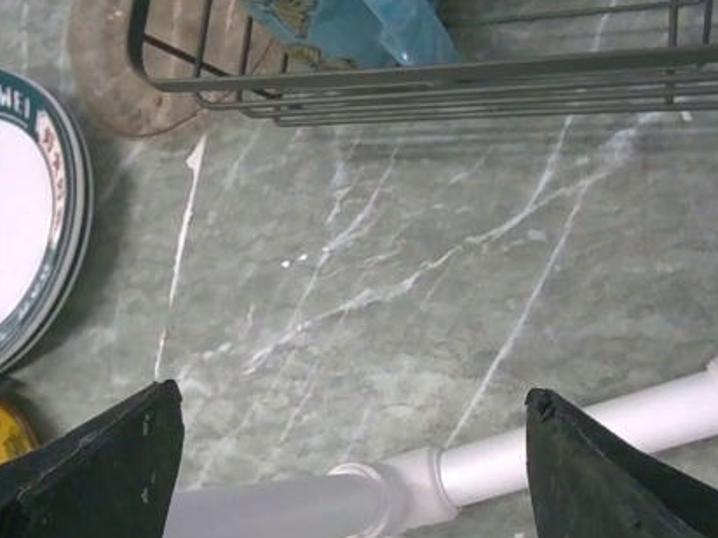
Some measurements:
Q1. Estimate depth: point <492, 293>.
A1. 35.5 cm

Q2. Find which of point <354, 486> and point <262, 376> lies farther from the camera.
A2. point <262, 376>

Q3. I want to know how far point <455, 451> is from the camera.
A3. 32.1 cm

Q4. Measure how far point <354, 486> and point <262, 376> are from each other.
A4. 11.9 cm

Q5. point <65, 255> vs point <675, 195>, which is further away
A5. point <65, 255>

